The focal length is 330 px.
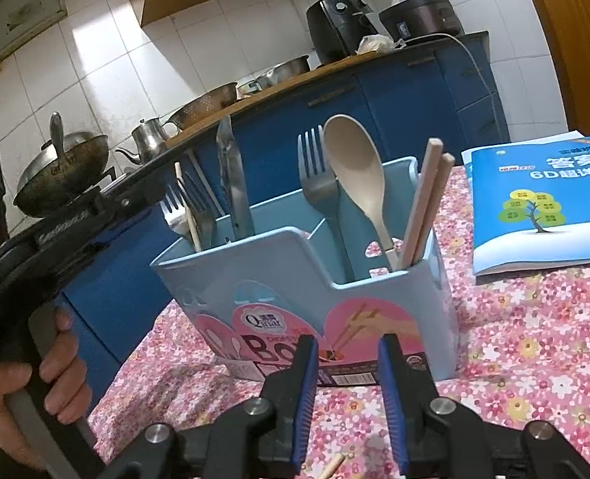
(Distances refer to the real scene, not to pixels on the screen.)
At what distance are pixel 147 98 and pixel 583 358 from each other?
1.266 m

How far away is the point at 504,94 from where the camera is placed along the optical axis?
1.126m

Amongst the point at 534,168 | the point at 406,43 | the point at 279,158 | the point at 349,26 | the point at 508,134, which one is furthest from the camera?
the point at 508,134

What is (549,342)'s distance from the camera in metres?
0.147

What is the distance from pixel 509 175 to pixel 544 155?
85mm

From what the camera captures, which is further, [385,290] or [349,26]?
[349,26]

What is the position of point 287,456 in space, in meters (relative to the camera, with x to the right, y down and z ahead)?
(-0.003, 0.049, 0.064)

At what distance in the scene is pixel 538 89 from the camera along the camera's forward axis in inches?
38.64

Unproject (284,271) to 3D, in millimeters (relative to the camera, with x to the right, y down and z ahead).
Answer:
(-5, 16, 163)

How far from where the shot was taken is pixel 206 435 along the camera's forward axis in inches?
2.87

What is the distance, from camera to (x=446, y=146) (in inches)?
39.44

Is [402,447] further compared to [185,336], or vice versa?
[185,336]

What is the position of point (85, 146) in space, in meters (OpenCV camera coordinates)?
(-0.522, -0.230, 0.675)

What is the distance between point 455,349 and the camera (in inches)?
6.88

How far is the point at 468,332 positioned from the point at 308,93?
698 millimetres

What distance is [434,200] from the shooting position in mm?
112

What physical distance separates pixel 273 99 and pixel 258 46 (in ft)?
2.184

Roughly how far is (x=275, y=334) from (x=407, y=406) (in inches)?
4.91

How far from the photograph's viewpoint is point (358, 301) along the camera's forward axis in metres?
0.157

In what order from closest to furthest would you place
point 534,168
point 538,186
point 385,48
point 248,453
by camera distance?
point 248,453
point 538,186
point 534,168
point 385,48

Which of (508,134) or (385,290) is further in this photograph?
(508,134)

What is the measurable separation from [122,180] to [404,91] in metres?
0.792

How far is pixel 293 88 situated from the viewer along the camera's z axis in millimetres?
719
